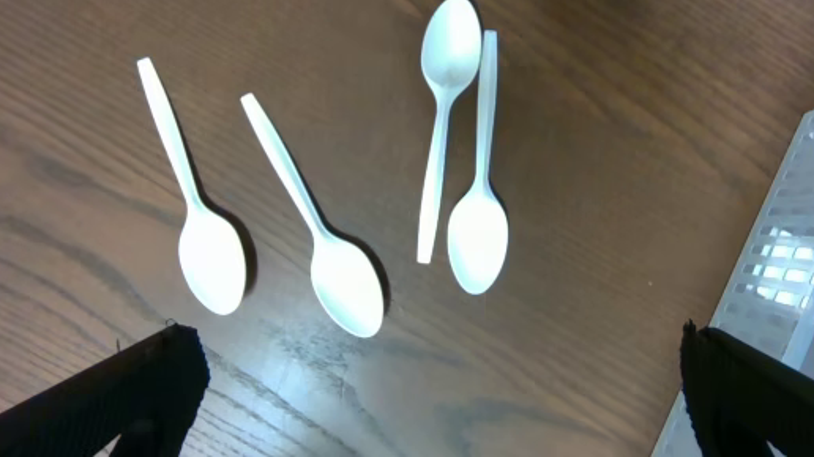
Distance from the fingertips to the white perforated plastic basket at column 792, row 308: 0.26 m.
In the gripper's forward direction, the gap from the tips to the slim white plastic spoon at column 477, row 222 measures 0.20 m.
